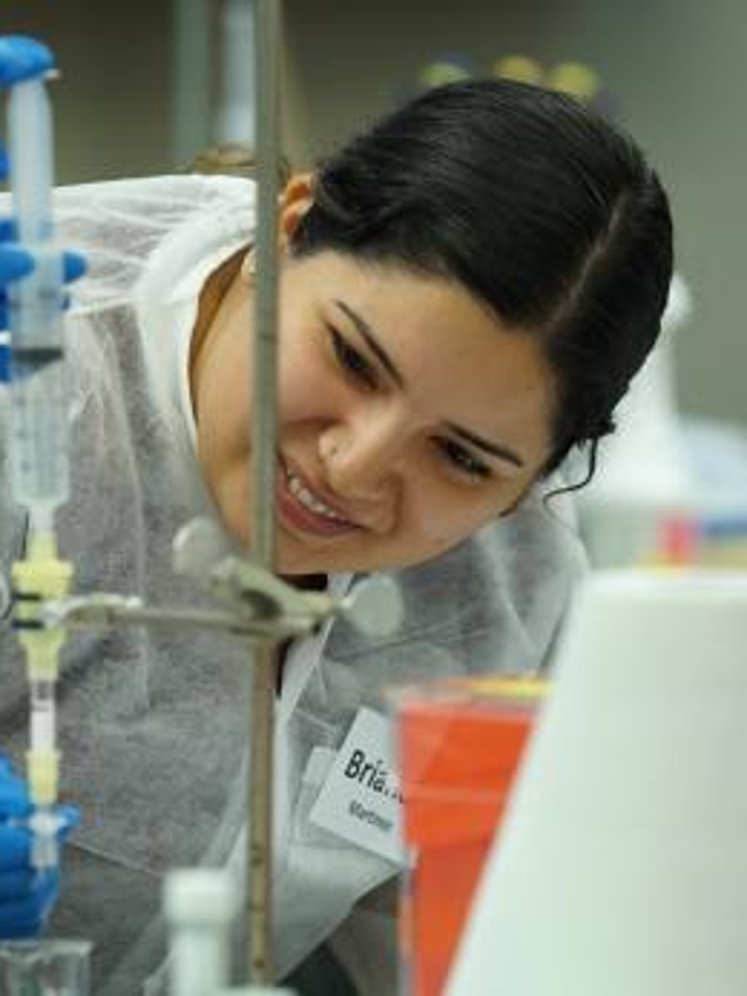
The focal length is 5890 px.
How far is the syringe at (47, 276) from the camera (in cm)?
222.6
